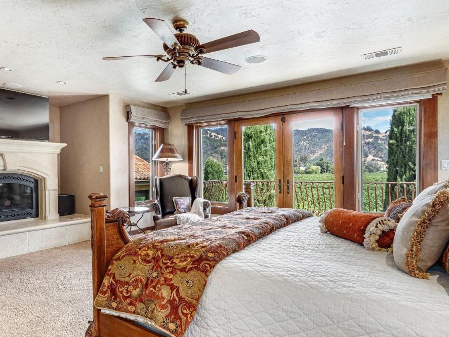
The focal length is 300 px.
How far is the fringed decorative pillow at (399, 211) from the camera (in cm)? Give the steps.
Opposite edges: (405, 197), (390, 219)
Real size ≈ 16.6 cm
Size in the image = √((405 - 390)² + (219 - 197)²) = 27 px
Distance = focal length × real size / size in the image = 300 × 16.6 / 27 = 184.4 cm
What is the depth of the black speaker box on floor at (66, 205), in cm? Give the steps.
Opposite edges: (66, 193), (66, 215)
Real size ≈ 38.1 cm
Size in the image = 215 - 193 = 22 px
Distance = focal length × real size / size in the image = 300 × 38.1 / 22 = 519.5 cm
